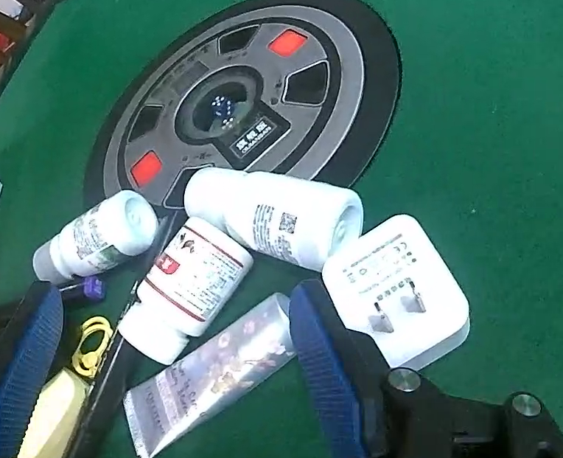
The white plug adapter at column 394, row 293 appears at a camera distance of 14.8 centimeters.
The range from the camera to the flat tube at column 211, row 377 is 17.1 centimeters.
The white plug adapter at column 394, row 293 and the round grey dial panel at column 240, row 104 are 16.7 centimeters apart.
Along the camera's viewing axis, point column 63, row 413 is 18.5 centimeters out.
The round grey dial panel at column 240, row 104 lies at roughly 26.9 centimeters from the camera.
